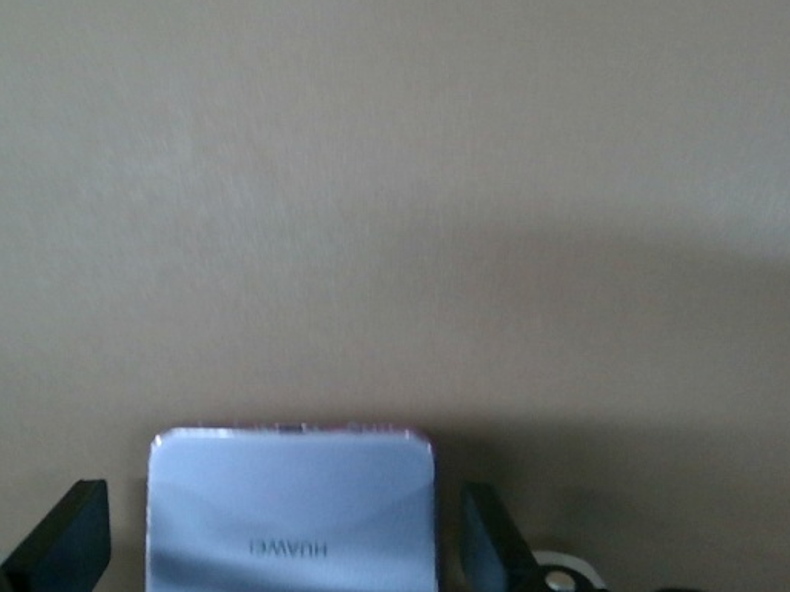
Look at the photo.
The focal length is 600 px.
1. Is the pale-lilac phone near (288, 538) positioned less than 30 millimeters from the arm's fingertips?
Yes
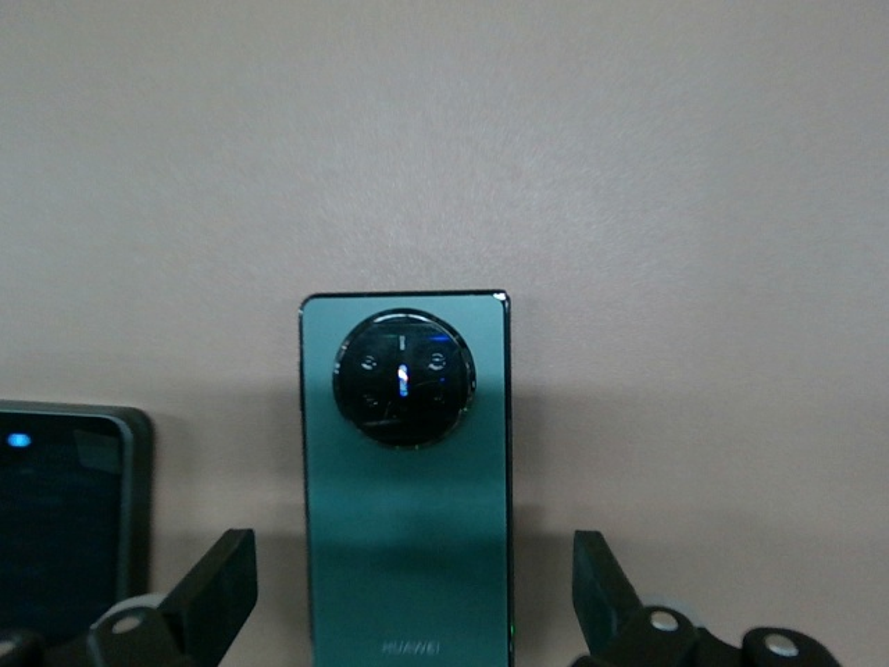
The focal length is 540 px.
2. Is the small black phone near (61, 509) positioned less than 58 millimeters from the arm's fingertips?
No
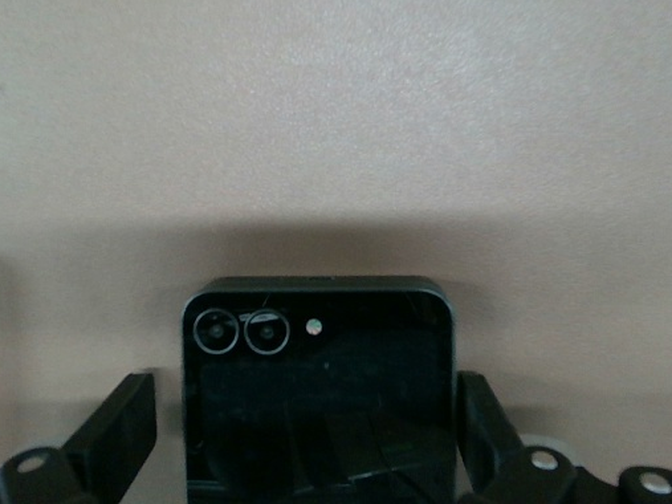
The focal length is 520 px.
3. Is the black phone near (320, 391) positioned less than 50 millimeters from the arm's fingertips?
Yes
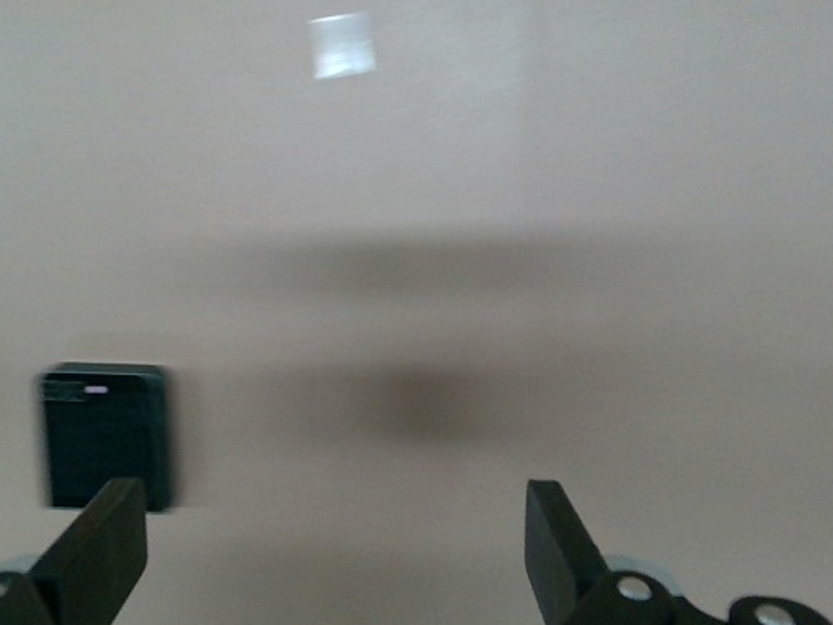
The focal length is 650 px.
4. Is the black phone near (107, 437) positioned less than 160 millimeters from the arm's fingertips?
No
